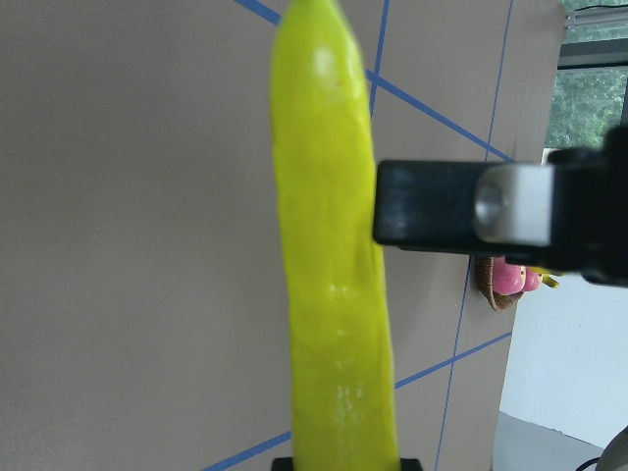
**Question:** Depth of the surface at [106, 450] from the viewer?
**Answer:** 32.2 cm

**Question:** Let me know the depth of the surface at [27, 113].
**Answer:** 25.3 cm

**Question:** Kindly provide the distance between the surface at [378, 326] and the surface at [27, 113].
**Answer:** 23.6 cm

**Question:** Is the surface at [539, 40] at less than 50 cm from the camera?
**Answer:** no

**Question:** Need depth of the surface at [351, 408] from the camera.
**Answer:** 12.8 cm

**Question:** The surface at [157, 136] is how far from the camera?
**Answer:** 31.6 cm

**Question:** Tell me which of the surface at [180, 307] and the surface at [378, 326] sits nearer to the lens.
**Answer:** the surface at [378, 326]

